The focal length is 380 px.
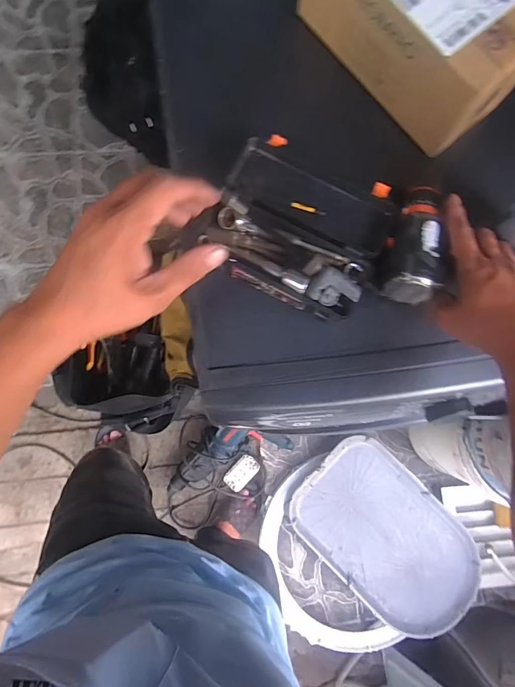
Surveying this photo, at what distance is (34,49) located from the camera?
54.68 inches

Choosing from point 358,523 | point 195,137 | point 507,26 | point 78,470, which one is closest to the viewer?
point 507,26

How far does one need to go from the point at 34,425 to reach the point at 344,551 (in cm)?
102.4

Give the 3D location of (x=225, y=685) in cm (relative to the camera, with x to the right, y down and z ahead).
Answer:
(-2.2, 23.4, 26.0)

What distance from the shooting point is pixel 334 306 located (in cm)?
38.8

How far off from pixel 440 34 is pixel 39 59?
1.576m

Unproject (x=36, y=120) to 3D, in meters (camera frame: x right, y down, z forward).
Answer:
(-0.766, -0.775, 1.320)

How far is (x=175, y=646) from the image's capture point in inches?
10.74

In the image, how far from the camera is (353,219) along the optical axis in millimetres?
411

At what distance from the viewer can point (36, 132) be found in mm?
1319

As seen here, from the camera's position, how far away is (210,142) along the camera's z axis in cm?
54.1

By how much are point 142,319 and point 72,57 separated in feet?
5.328

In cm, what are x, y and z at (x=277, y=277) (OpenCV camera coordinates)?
(2.0, -6.8, 38.8)

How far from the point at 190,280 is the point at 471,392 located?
13.91 inches

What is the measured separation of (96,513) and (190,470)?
56.8 centimetres

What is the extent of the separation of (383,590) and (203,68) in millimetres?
1369

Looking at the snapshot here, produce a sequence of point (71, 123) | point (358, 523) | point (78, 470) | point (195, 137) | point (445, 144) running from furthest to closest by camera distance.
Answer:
point (71, 123)
point (358, 523)
point (78, 470)
point (195, 137)
point (445, 144)

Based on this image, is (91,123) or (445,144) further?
(91,123)

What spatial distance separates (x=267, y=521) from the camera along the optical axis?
1154mm

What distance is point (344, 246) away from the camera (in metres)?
0.390

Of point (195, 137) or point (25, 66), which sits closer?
point (195, 137)

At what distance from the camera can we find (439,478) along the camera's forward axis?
3.986 feet
